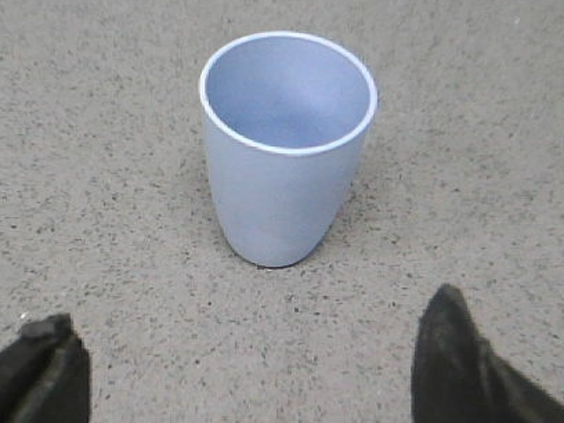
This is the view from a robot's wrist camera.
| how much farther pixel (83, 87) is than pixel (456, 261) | 64 mm |
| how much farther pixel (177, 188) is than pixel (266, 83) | 57 mm |
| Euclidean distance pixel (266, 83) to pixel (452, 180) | 143 mm |
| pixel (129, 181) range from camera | 394 mm |
